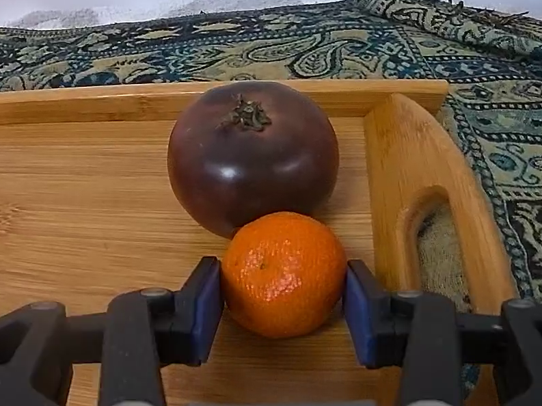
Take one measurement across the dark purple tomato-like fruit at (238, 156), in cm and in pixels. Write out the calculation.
Real size ≈ 6.3 cm
Edges: (168, 177), (333, 130)
Size in the image = √((333 - 168)² + (177 - 130)²) = 172 px
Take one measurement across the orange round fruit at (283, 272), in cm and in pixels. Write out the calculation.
Real size ≈ 3.8 cm
Edges: (283, 212), (283, 337)
Size in the image = 337 - 212 = 125 px
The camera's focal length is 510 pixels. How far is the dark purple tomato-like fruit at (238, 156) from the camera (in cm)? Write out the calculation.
Distance = focal length · real size / size in the image = 510 · 6.3 / 172 = 18.7 cm
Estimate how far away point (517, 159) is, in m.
0.234
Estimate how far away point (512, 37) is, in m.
0.315
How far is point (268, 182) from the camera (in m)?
0.172
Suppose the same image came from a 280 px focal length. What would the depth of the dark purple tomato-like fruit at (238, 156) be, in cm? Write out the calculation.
Distance = focal length · real size / size in the image = 280 · 6.3 / 172 = 10.3 cm
